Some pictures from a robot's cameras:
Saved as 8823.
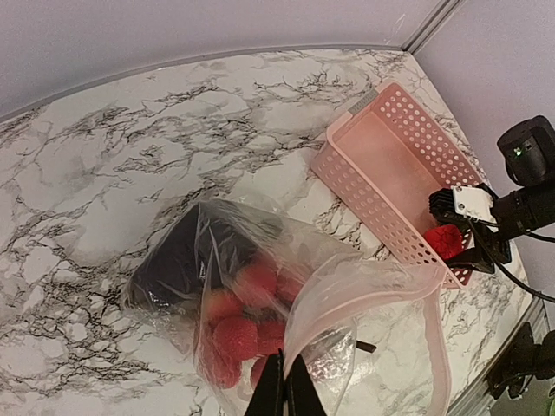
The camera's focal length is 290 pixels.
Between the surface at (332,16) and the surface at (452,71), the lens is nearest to the surface at (332,16).
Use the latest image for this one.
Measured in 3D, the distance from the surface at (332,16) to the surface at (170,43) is 30.8 centimetres.
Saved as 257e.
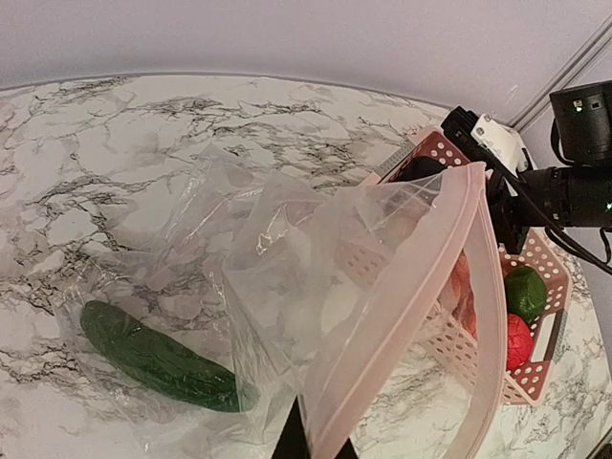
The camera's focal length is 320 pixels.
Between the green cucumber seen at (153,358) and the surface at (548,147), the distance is 83.2 centimetres.
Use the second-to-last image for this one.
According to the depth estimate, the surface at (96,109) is 35.0 centimetres from the camera.
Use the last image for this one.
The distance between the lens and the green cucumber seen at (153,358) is 23.0 centimetres.
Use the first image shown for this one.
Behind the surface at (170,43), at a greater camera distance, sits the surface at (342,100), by 9.7 centimetres.
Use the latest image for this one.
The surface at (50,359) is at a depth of 21.0 centimetres.
